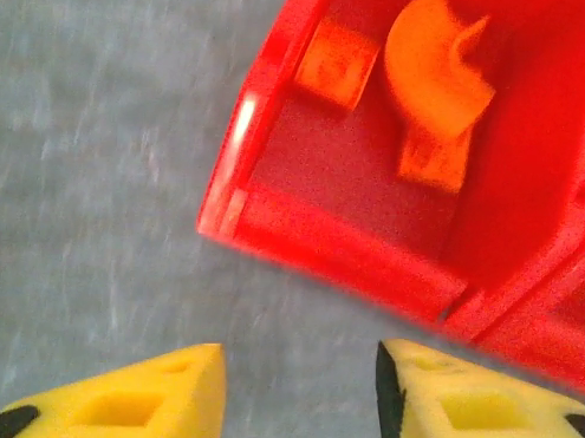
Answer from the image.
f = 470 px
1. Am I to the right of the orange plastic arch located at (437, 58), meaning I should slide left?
No.
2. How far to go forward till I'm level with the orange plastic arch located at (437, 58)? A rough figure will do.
15 cm.
